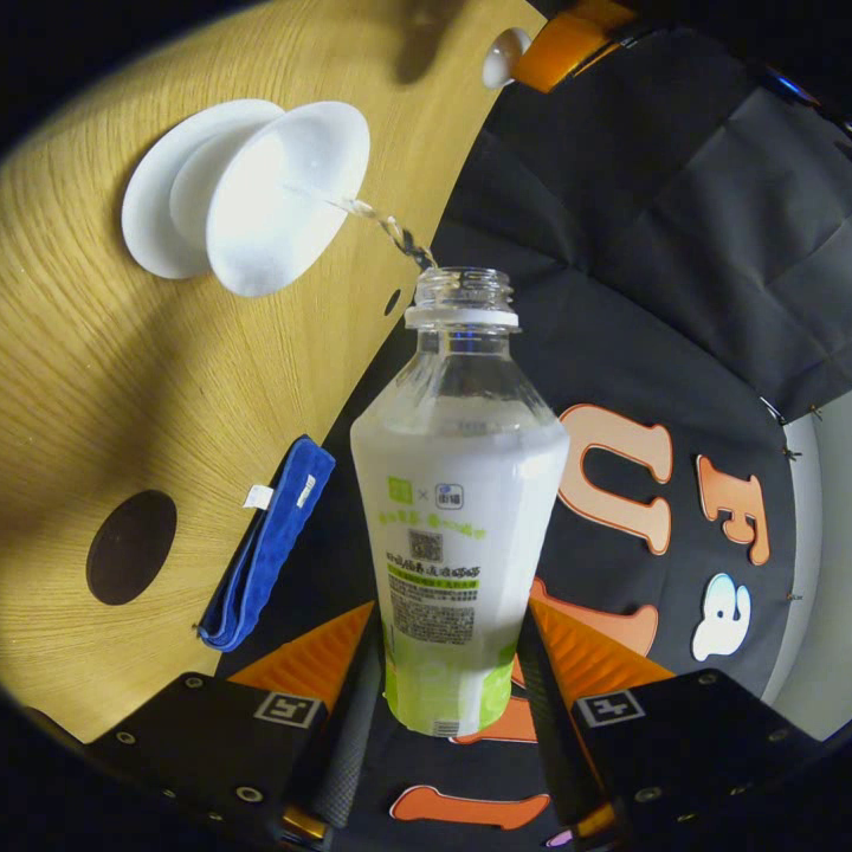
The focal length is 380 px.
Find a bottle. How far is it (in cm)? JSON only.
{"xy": [457, 436], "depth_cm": 7.9}
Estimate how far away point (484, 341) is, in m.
0.094
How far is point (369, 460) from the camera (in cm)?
8.7
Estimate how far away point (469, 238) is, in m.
0.685
